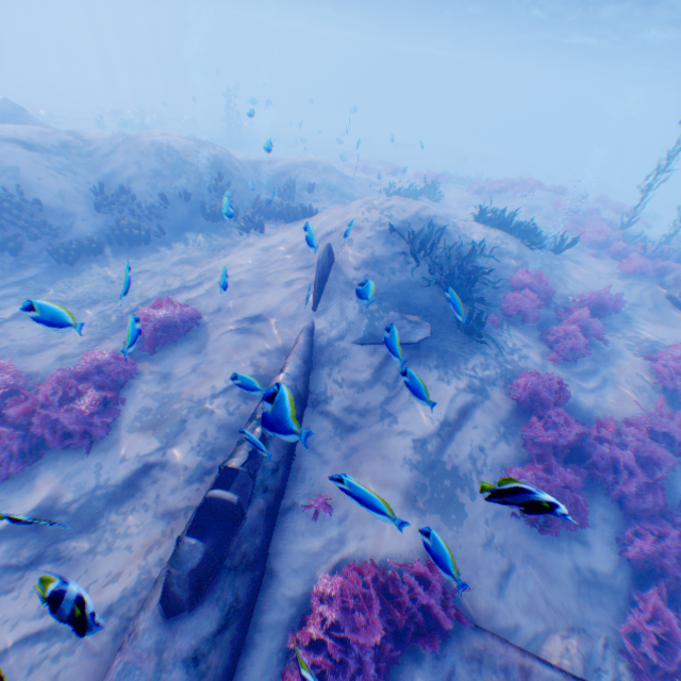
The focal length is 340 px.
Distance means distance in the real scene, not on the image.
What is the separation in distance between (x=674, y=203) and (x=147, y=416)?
63710mm

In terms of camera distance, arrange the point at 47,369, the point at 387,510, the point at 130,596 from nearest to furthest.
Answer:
1. the point at 387,510
2. the point at 130,596
3. the point at 47,369

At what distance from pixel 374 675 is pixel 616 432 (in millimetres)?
6580

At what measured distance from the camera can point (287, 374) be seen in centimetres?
661

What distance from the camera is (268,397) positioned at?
3.39 m

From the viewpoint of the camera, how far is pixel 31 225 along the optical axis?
407 inches

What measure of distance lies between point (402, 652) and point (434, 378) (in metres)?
4.52

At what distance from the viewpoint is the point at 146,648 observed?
3.81 metres

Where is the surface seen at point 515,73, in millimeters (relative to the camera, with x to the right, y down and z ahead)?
(36755, -55971, 71500)

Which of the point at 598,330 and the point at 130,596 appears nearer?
the point at 130,596

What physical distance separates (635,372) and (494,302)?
148 inches

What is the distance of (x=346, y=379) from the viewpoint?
711 cm

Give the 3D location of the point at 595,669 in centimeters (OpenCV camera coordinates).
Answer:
(389, 503, 520)

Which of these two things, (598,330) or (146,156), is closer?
(598,330)

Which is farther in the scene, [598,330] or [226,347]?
[598,330]

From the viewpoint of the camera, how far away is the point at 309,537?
17.6 ft

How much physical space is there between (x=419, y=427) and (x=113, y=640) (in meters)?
5.47

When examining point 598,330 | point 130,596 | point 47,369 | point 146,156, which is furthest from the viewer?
point 146,156

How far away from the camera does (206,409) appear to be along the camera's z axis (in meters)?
6.66

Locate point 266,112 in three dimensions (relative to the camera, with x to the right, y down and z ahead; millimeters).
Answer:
(-12244, -37789, 56375)

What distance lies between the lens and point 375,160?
33.5 m

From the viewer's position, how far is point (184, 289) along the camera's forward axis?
901cm

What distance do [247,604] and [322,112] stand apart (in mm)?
87557
